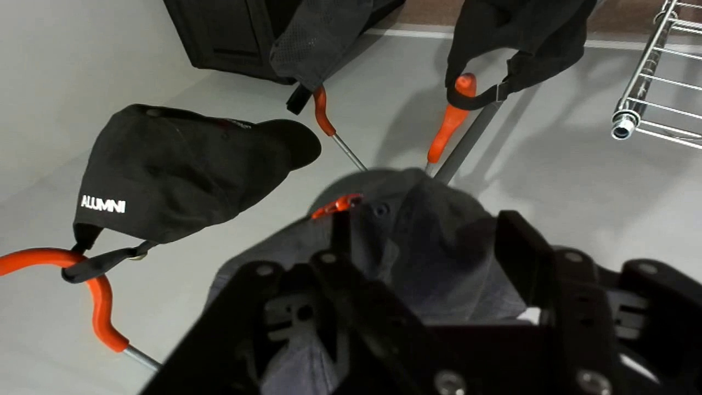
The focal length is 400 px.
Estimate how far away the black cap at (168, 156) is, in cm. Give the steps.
True size ≈ 12.1 cm
Endpoints: (147, 105), (200, 229)
Apparent size = √((200 − 147)² + (229 − 105)²) = 135 px
Distance = focal length × true size / apparent size = 400 × 12.1 / 135 = 35.9 cm
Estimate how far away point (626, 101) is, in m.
0.464
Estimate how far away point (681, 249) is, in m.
0.692
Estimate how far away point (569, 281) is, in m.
0.105
